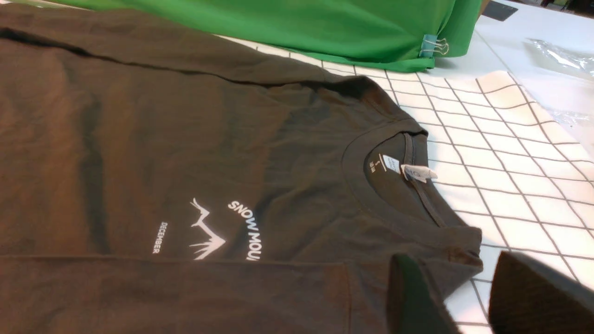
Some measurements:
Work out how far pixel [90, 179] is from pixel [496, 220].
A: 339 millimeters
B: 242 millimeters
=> A
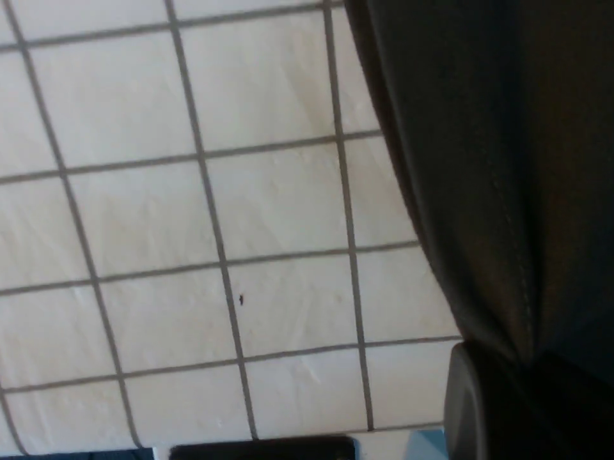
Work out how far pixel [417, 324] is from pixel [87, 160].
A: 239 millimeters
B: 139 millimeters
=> B
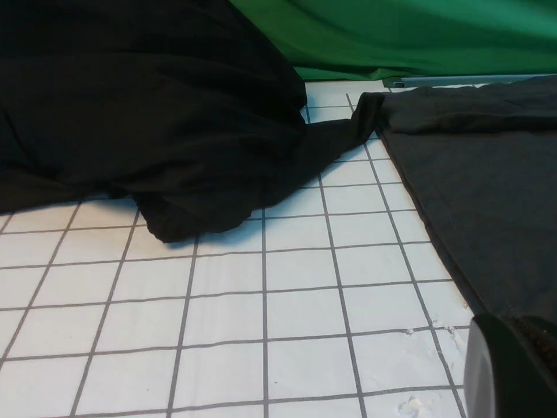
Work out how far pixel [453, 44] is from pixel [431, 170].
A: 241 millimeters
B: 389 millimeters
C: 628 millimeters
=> A
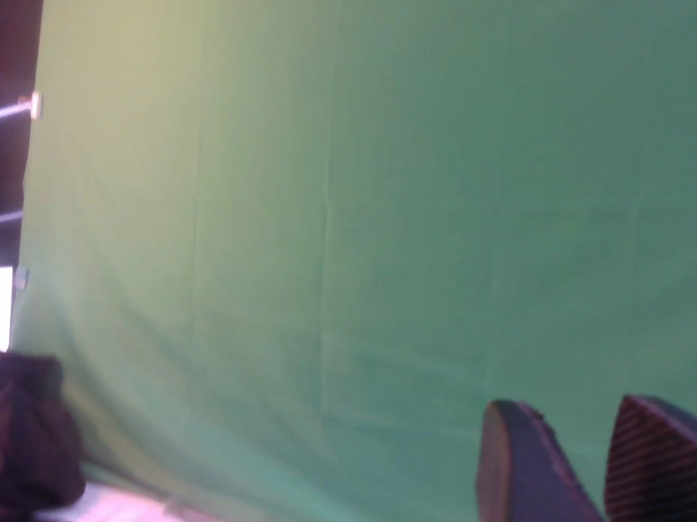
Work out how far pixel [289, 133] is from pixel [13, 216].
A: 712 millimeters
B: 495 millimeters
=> B
